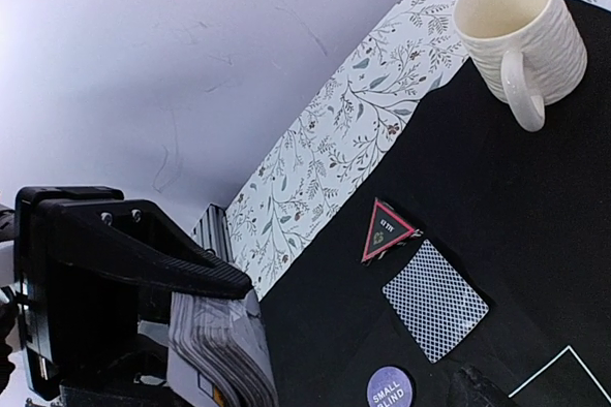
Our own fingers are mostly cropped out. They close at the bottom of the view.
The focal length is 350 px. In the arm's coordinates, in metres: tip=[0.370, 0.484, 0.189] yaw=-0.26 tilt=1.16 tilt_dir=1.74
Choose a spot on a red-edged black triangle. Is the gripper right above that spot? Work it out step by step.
Red-edged black triangle: at (389, 229)
Where the gripper would land: (511, 376)
Error right in the image ≈ -0.085 m
Error up in the image ≈ 0.146 m
Image right, in the arm's axes = (cos(yaw), sin(yaw)) = (cos(-0.26), sin(-0.26)) = (0.966, -0.257)
Image up, in the arm's axes = (-sin(yaw), cos(yaw)) = (0.257, 0.966)
Move = error right × image right + error up × image up = -0.085 × (0.966, -0.257) + 0.146 × (0.257, 0.966) = (-0.045, 0.163) m
Target = tip + move = (0.370, 0.484) + (-0.045, 0.163) = (0.325, 0.647) m
Length of the move = √((-0.045)² + 0.163²) = 0.169 m
Lined up (within 0.02 m)? 0.169 ≥ 0.02, so no
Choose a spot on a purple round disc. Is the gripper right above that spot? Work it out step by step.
Purple round disc: at (389, 385)
Where the gripper would land: (511, 376)
Error right in the image ≈ -0.104 m
Error up in the image ≈ 0.007 m, ignoring height (the point only appears below the landing spot because of the viewpoint)
Image right, in the arm's axes = (cos(yaw), sin(yaw)) = (cos(-0.26), sin(-0.26)) = (0.966, -0.257)
Image up, in the arm's axes = (-sin(yaw), cos(yaw)) = (0.257, 0.966)
Move = error right × image right + error up × image up = -0.104 × (0.966, -0.257) + 0.007 × (0.257, 0.966) = (-0.099, 0.033) m
Target = tip + move = (0.370, 0.484) + (-0.099, 0.033) = (0.271, 0.517) m
Length of the move = √((-0.099)² + 0.033²) = 0.104 m
Lined up (within 0.02 m)? 0.104 ≥ 0.02, so no
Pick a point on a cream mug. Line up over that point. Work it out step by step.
Cream mug: at (518, 33)
Where the gripper would land: (511, 376)
Error right in the image ≈ 0.094 m
Error up in the image ≈ 0.197 m
Image right, in the arm's axes = (cos(yaw), sin(yaw)) = (cos(-0.26), sin(-0.26)) = (0.966, -0.257)
Image up, in the arm's axes = (-sin(yaw), cos(yaw)) = (0.257, 0.966)
Move = error right × image right + error up × image up = 0.094 × (0.966, -0.257) + 0.197 × (0.257, 0.966) = (0.141, 0.166) m
Target = tip + move = (0.370, 0.484) + (0.141, 0.166) = (0.511, 0.650) m
Length of the move = √(0.141² + 0.166²) = 0.218 m
Lined up already (within 0.02 m)? 0.218 ≥ 0.02, so no
